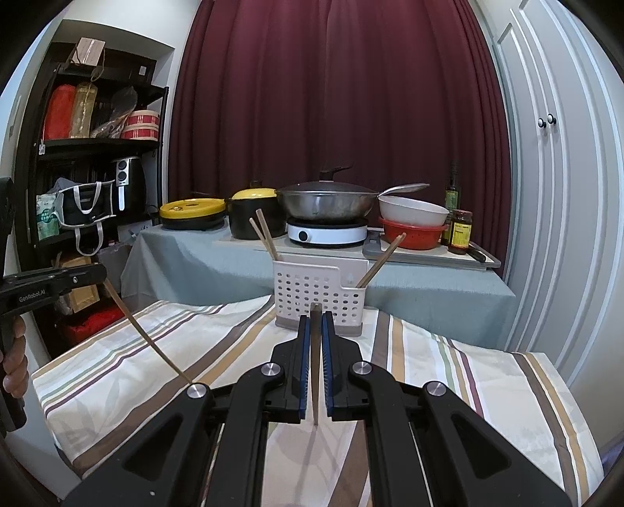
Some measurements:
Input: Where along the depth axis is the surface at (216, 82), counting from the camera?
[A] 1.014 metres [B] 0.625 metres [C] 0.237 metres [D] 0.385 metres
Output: A
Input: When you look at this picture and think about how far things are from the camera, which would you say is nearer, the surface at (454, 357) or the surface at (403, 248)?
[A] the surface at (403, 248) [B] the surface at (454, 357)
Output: B
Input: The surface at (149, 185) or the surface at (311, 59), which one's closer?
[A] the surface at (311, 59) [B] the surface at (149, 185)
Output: A
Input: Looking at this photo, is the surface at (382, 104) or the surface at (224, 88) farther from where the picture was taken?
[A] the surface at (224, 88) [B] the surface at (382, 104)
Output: A
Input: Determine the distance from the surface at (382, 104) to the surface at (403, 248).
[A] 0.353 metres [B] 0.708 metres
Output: B
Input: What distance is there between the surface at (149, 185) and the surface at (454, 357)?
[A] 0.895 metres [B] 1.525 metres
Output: B
